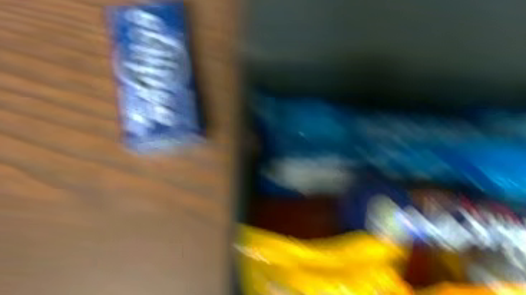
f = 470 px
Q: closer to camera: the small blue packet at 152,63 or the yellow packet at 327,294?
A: the yellow packet
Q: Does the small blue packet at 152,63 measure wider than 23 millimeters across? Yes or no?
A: yes
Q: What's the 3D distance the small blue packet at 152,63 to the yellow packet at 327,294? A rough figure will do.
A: around 14 centimeters
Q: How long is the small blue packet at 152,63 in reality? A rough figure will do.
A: around 8 centimeters
